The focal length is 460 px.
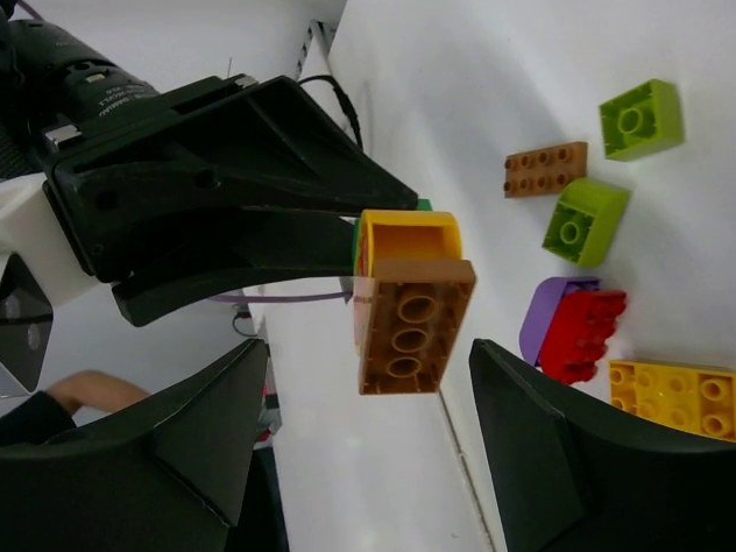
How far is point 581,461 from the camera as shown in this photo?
0.072 meters

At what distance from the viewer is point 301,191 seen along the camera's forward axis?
0.573ft

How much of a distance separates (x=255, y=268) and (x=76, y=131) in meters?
0.083

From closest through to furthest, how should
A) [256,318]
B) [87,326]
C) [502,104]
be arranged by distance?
[502,104], [256,318], [87,326]

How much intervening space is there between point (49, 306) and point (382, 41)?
461 mm

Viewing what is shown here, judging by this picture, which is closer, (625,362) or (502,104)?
(625,362)

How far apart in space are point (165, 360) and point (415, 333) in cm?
166.3

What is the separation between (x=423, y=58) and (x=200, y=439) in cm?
44.2

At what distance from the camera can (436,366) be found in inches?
6.58

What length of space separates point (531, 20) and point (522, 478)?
1.091 ft

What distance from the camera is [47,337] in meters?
0.182

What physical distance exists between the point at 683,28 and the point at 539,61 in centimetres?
9.8

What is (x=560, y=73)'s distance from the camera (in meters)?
0.304

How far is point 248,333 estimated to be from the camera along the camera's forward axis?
1532 millimetres

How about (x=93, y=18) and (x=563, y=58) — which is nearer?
(x=563, y=58)

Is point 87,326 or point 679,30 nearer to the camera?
point 679,30

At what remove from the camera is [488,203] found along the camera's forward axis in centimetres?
36.8

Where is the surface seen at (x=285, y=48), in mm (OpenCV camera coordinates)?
(-136, -379, 764)

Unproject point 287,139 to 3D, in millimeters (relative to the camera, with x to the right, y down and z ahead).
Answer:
(-32, -54, 184)

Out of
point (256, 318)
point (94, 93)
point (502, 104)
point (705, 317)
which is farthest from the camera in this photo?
point (256, 318)

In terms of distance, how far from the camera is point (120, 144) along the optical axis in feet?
0.508

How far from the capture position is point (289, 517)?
854 mm

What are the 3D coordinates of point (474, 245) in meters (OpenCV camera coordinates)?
(0.089, -0.026, 0.383)
